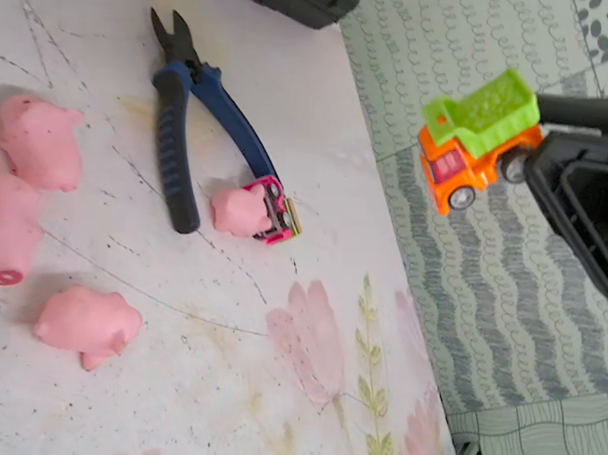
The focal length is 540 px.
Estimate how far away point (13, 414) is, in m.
0.236
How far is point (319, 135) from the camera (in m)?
0.559
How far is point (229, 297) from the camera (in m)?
0.376
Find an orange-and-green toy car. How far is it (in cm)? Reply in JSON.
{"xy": [481, 133], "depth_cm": 19.5}
